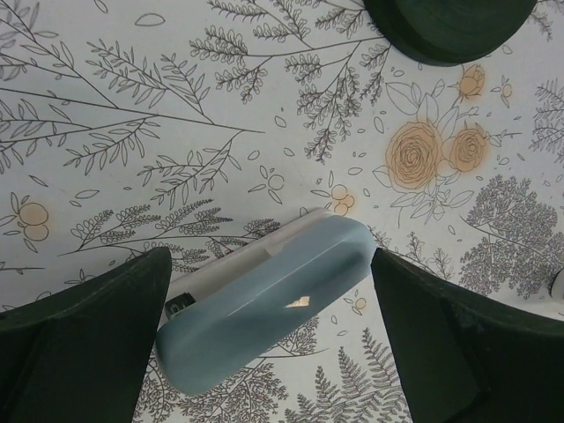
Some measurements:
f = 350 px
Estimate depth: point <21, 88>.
13.0 cm

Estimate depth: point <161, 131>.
15.0 cm

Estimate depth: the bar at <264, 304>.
13.7 cm

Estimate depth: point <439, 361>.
9.0 cm

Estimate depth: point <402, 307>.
11.5 cm

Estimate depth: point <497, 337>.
6.7 cm

